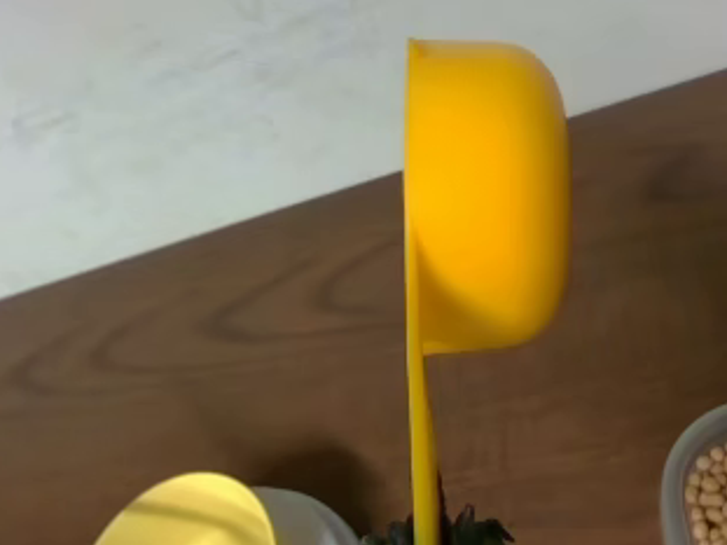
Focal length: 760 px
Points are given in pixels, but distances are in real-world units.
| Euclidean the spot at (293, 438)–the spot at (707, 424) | 265 millimetres |
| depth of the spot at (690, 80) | 529 millimetres |
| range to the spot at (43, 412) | 607 millimetres |
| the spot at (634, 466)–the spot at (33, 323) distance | 534 millimetres |
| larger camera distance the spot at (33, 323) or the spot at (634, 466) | the spot at (33, 323) |
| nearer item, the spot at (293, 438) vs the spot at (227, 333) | the spot at (293, 438) |
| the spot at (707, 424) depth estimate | 298 millimetres |
